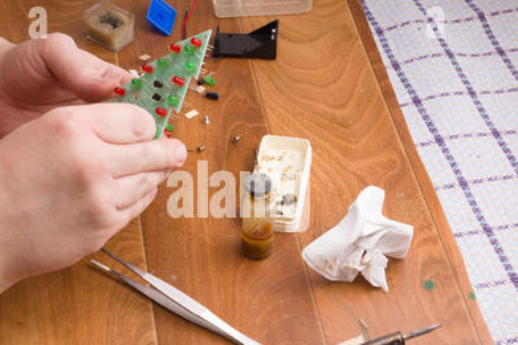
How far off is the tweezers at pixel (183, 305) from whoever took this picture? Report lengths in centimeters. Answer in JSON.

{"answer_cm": 57.2}

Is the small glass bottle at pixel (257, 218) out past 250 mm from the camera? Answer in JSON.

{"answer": true}

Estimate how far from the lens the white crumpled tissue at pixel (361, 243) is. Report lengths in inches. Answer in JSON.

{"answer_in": 23.3}

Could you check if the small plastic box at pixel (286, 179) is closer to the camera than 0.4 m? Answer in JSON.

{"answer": false}

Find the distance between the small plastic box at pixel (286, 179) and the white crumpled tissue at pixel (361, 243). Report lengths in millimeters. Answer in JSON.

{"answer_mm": 78}

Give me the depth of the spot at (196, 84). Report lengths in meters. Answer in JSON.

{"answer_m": 0.698}

